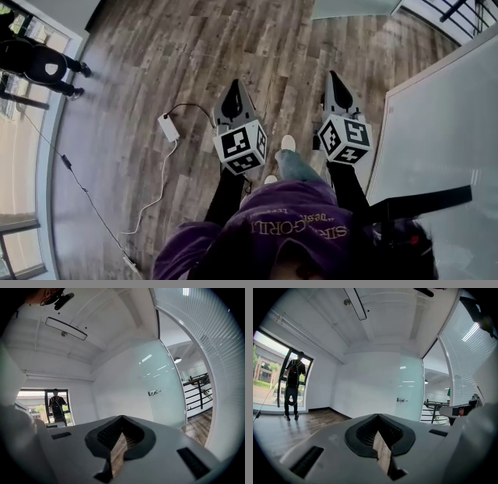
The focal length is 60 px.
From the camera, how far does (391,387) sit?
1.629 m

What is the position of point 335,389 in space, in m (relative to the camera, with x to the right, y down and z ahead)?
(-1.638, 0.173, 2.061)

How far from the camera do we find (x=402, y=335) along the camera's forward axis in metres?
1.840

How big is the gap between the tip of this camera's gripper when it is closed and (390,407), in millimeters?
1587

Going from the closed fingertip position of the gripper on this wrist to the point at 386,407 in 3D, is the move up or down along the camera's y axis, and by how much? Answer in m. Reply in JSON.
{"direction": "down", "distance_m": 0.567}

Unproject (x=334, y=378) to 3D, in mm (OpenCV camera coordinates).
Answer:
(-1800, -329, 2178)

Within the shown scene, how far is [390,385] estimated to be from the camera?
1.646 m

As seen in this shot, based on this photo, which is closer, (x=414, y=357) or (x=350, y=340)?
(x=414, y=357)

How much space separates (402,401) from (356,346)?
289.4 centimetres

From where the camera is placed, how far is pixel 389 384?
5.420 ft

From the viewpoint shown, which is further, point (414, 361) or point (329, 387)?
point (329, 387)

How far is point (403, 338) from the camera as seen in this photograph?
189.1 cm

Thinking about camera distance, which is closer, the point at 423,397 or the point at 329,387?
the point at 423,397

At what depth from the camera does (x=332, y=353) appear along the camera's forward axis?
59.29 inches

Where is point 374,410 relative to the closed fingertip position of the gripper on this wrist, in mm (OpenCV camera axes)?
(-74, 682, 1512)

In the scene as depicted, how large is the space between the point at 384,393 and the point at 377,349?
163.8 cm

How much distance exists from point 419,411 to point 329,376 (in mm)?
3309

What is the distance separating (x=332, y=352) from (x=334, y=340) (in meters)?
0.725

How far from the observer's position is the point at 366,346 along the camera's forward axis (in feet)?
7.128

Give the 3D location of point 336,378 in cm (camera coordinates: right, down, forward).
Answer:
(-167.2, -32.0, 214.8)

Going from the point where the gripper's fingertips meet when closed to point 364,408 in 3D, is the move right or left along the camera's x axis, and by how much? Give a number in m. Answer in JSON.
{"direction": "left", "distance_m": 0.384}

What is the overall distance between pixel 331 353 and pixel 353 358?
0.861m

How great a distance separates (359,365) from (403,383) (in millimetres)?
1574

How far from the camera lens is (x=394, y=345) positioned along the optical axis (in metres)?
1.886

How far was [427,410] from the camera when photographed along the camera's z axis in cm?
154.1
